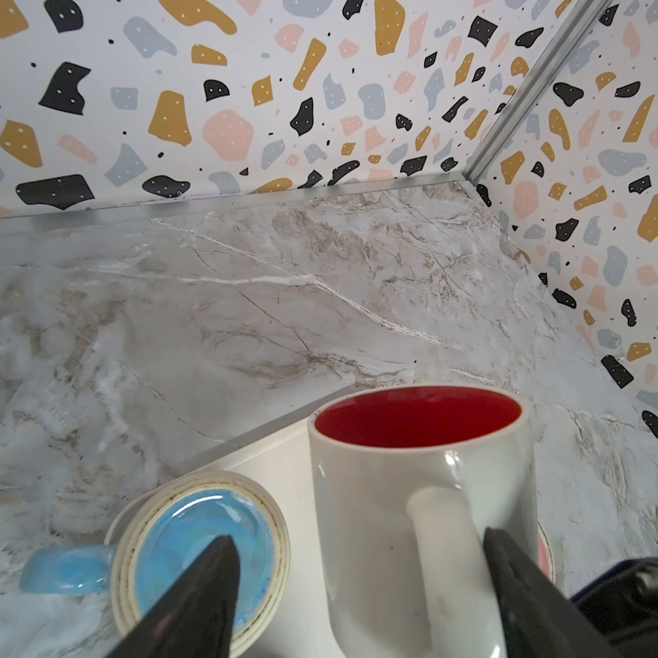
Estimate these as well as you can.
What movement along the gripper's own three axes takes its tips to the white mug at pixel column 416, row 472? Right: 0.6 in, up: 0.4 in and forward: 0.6 in
